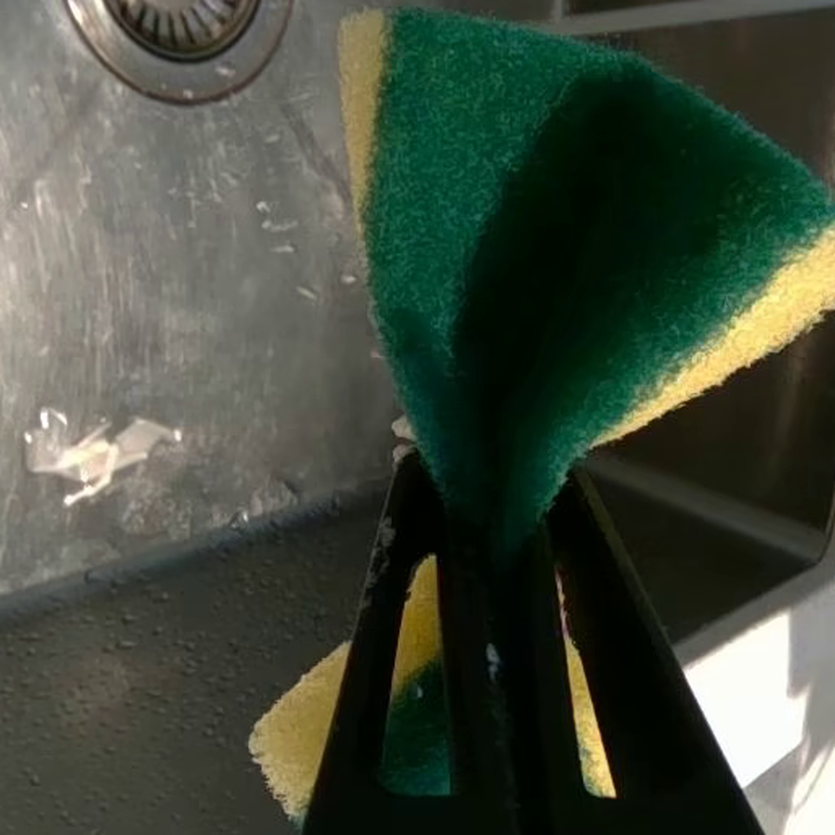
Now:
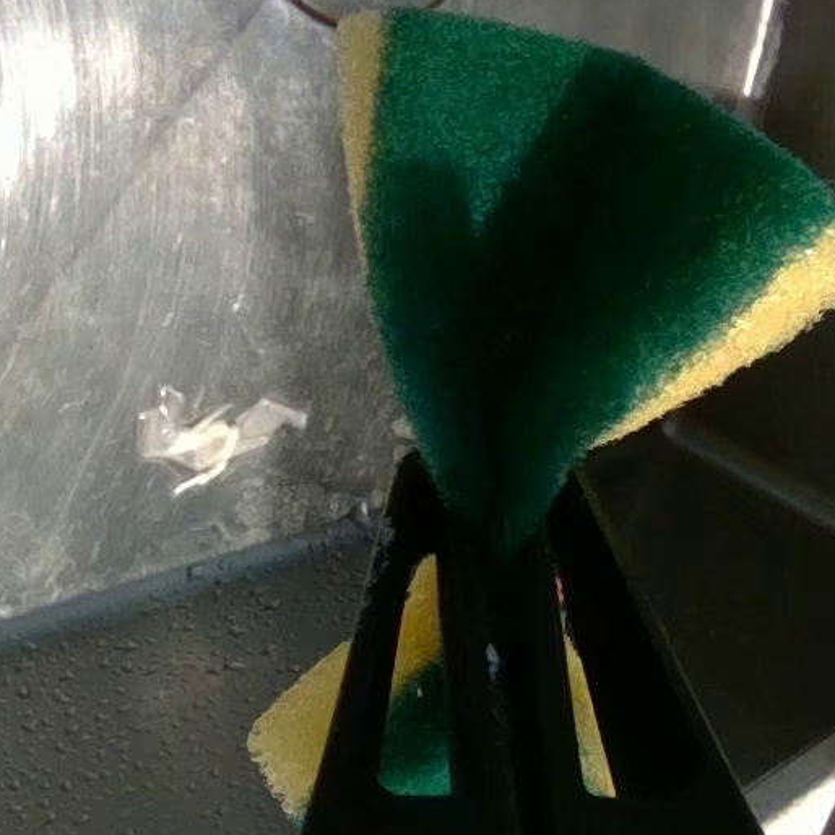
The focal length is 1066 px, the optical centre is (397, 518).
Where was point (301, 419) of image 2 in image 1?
[175, 436]
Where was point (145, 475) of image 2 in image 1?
[37, 488]
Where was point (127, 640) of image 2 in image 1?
[31, 632]
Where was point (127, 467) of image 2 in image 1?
[20, 481]
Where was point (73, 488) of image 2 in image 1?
out of view
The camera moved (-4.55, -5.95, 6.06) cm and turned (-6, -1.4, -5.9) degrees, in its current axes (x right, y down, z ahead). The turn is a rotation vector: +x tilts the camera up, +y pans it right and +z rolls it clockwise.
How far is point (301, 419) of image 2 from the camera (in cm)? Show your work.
Same point in image 1: (175, 436)
Lens distortion: small
Corrected for the turn = (175, 436) rotated by (6, 1.4, 5.9) degrees = (214, 302)
Shift in y = 302 - 419 = -117 px
Pixels from centre = 302 - 518 = -216 px
Depth = (focal length * move down - pixels from centre * move ahead) / shift = (1066 * (-5.95) - (-216) * 6.06) / (-117) = (-6342.7 - (-1308.96)) / (-117) = -5033.74 / (-117) = 43.0 cm
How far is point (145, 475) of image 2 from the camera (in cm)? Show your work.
Same point in image 1: (37, 488)
Lens distortion: small
Corrected for the turn = (37, 488) rotated by (6, 1.4, 5.9) degrees = (73, 341)
Shift in y = 341 - 475 = -134 px
Pixels from centre = 341 - 518 = -177 px
Depth = (focal length * move down - pixels from centre * move ahead) / shift = (1066 * (-5.95) - (-177) * 6.06) / (-134) = (-6342.7 - (-1072.62)) / (-134) = -5270.08 / (-134) = 39.3 cm
